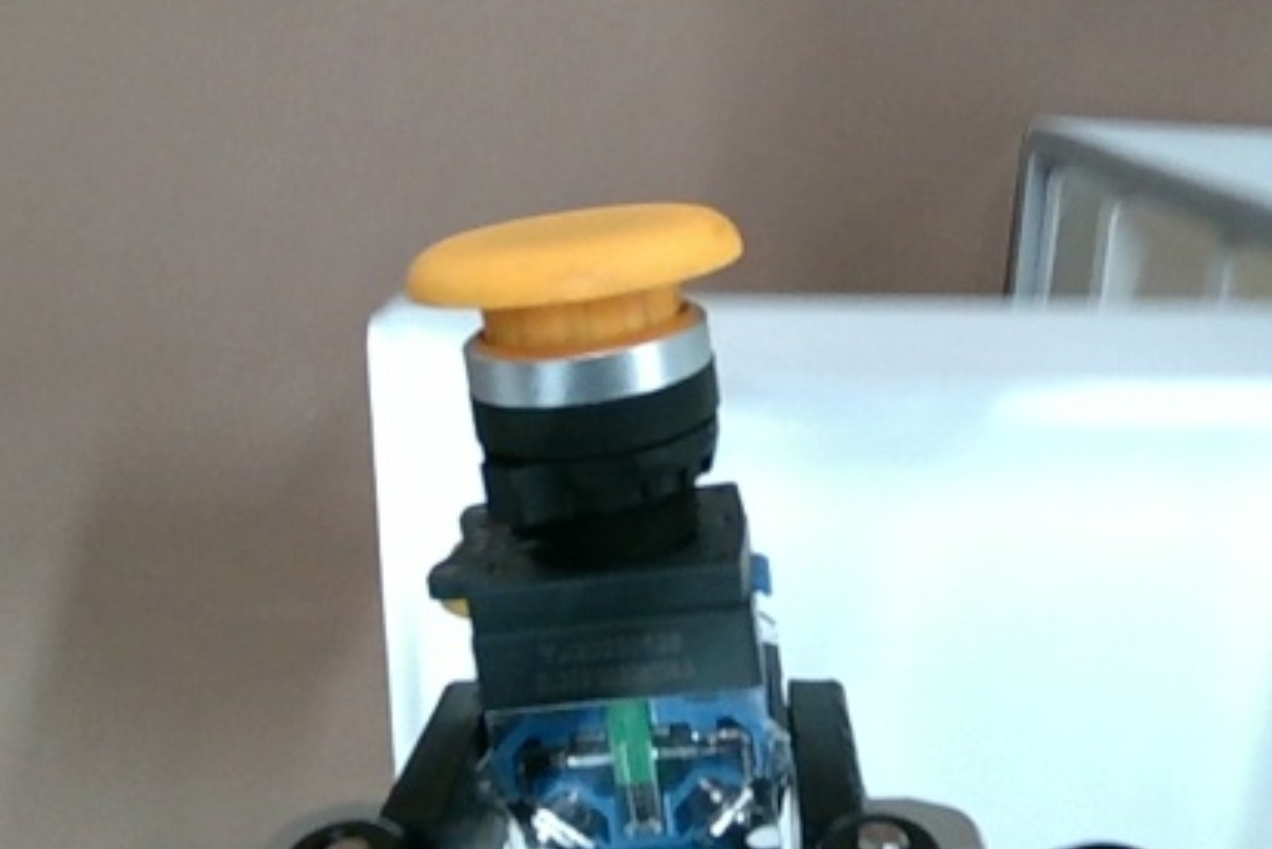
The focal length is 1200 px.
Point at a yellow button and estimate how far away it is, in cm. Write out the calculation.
Location: (566, 285)
Opposite edges: (436, 305), (740, 254)
Size in pixels = √((740 - 436)² + (305 - 254)²) = 308 px
Real size ≈ 3.6 cm
Distance from the camera = focal length · real size / size in pixels = 1200 · 3.6 / 308 = 14.0 cm
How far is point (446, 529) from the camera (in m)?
0.235
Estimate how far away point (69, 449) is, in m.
0.464
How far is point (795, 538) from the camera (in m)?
0.263
